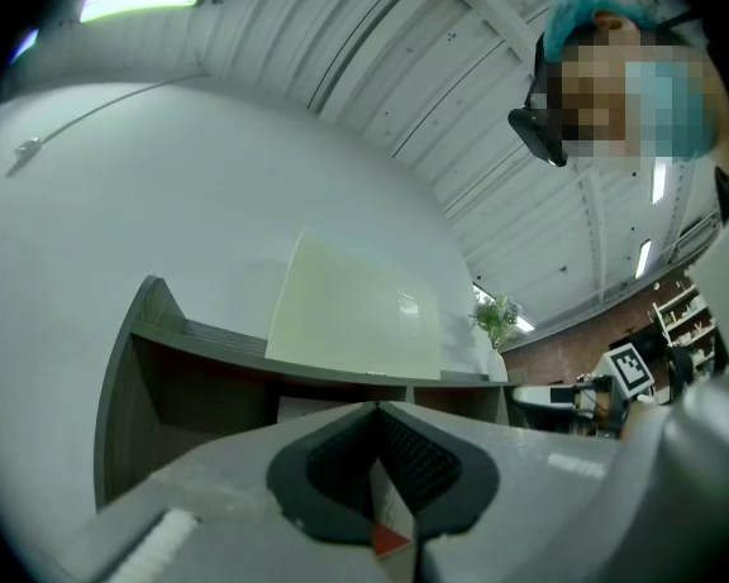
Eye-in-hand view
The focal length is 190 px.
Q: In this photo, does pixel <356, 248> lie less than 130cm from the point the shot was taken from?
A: yes
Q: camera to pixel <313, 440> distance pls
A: around 6.1cm
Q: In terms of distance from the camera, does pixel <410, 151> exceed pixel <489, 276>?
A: no
